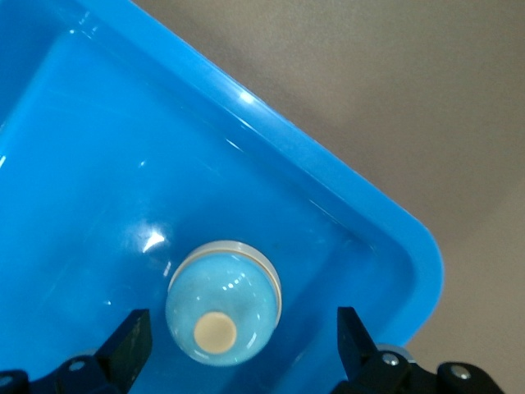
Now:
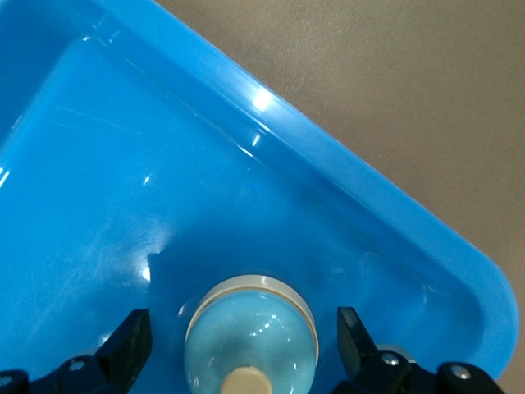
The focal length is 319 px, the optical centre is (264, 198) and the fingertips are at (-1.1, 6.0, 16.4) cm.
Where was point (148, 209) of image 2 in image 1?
[140, 186]
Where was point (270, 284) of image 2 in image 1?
[241, 248]
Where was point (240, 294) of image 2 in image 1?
[215, 255]
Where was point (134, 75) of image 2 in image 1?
[119, 66]
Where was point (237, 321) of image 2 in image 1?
[211, 277]
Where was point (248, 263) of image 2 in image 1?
[224, 230]
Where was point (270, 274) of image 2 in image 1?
[242, 240]
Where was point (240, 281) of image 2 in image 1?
[217, 244]
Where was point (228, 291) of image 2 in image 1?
[206, 253]
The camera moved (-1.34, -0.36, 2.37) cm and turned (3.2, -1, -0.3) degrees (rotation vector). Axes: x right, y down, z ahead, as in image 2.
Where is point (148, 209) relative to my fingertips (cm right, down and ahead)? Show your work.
In image 1: (140, 186)
Lens distortion: small
Corrected for the turn = (140, 186) rotated by (-3.2, 1, 0.3) degrees = (146, 203)
Disparity in y = 203 − 209 = -6 px, too small to triangulate
Depth by eye ≈ 16.2 cm
Right of the camera = (x − centre x) × depth / focal length = (148 − 264) × 16.2 / 319 = -5.9 cm
Down from the camera = (y − centre y) × depth / focal length = (209 − 198) × 16.2 / 319 = 0.6 cm
Offset = (right, down, depth) − fingertips = (-5.9, 0.6, 16.2) − (-1.1, 6.0, 16.4) = (-4.8, -5.4, -0.2) cm
Between the fingers? no
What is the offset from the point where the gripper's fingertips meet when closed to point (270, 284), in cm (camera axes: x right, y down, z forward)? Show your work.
In image 1: (241, 248)
Lens distortion: small
Corrected for the turn = (241, 248) rotated by (-3.2, 1, 0.3) degrees = (246, 266)
Disparity in x = 246 − 270 = -24 px
Pixels from centre = 246 − 264 = -18 px
Depth = (focal length × move right − pixels from centre × move ahead) / disparity = (319 × (-1.34) − (-18) × 2.37) / (-24) = (-427.46 − (-42.66)) / (-24) = -384.8 / (-24) = 16.0 cm
Right of the camera = (x − centre x) × depth / focal length = (270 − 264) × 16.0 / 319 = 0.3 cm
Down from the camera = (y − centre y) × depth / focal length = (284 − 198) × 16.0 / 319 = 4.3 cm
Offset = (right, down, depth) − fingertips = (0.3, 4.3, 16.0) − (-1.1, 6.0, 16.4) = (1.4, -1.7, -0.4) cm
Between the fingers? maybe
